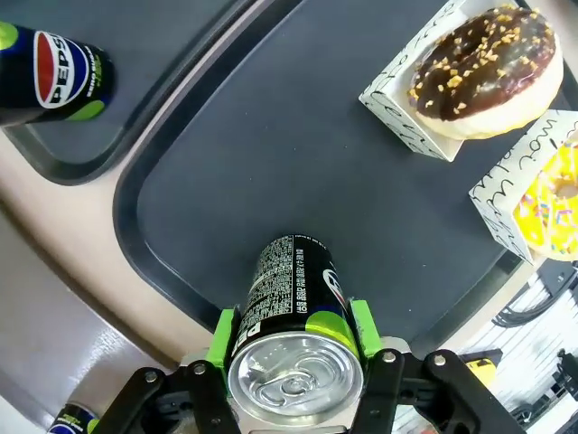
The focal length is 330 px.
Estimate depth: the tray floor seen at (x=271, y=153). I need it in cm. 20.1 centimetres
Find the real distance, not the image one, between point (x=542, y=221) and the can seen at (x=293, y=290). I need it in cm. 15.5 centimetres
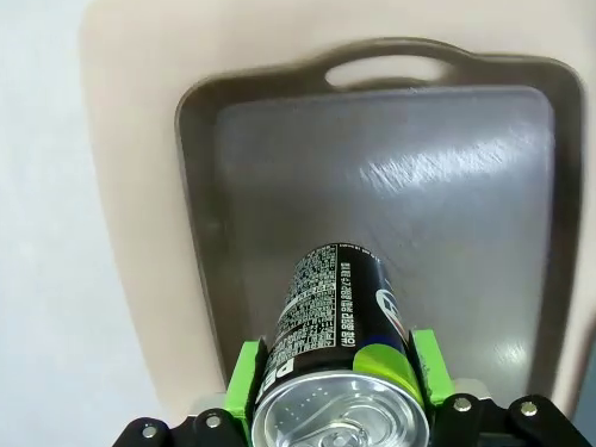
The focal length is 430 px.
Estimate depth: the black can seen at (x=337, y=341). I need it in cm. 11.8 centimetres
Find the real distance, not the image one, between the black can seen at (x=337, y=341) and the glossy brown loop-handled tray seen at (x=391, y=209). I need it in cm. 19.8 centimetres
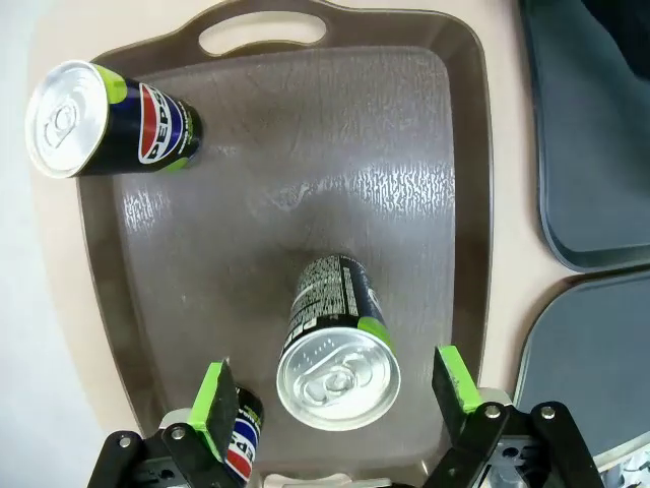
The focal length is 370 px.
Estimate depth: point (x=368, y=359). I need it in cm. 14.1 centimetres
Find the real distance, not the image one, between point (x=83, y=354) and the slim black Pepsi can seen at (x=339, y=367). I need it in cm. 27.6 centimetres
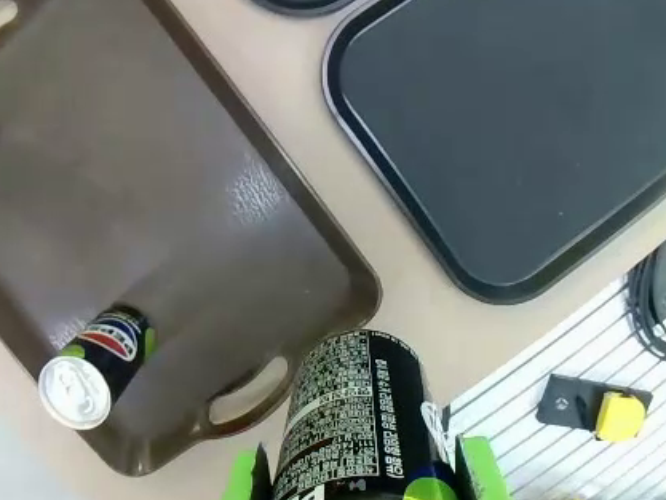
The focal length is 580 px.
Estimate depth: the Pepsi can seen at (x=353, y=449). I need it in cm. 12.5 centimetres
Find the real distance, not the image one, between point (x=425, y=414) and the Pepsi can seen at (x=353, y=449). I need it in cm. 2.9 centimetres
